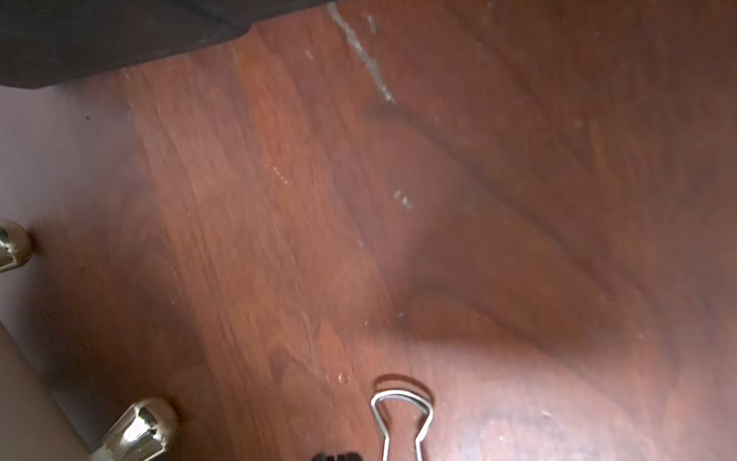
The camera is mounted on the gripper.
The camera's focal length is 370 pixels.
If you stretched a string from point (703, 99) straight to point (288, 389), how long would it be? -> 13.7 cm.
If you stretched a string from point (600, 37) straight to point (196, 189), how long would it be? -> 12.8 cm.
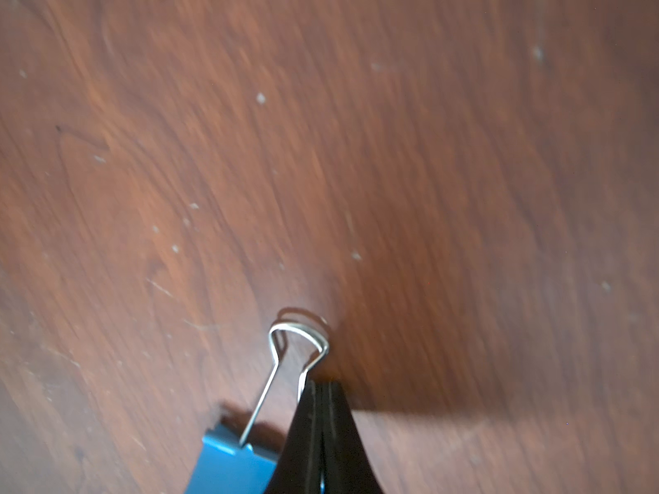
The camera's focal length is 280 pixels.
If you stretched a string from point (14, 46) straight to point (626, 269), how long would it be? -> 18.5 cm.
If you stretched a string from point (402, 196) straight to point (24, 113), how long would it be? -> 12.9 cm.
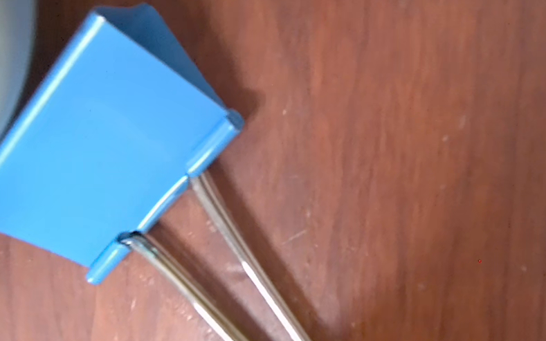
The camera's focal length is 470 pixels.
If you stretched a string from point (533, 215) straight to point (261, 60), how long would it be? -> 5.9 cm.
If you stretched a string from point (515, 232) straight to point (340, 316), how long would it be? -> 3.9 cm.
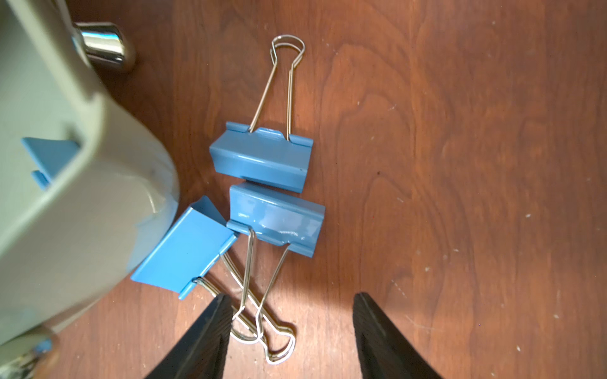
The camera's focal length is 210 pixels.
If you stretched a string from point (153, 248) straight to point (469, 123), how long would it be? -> 18.1 cm.
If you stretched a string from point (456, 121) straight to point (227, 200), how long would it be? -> 13.8 cm.
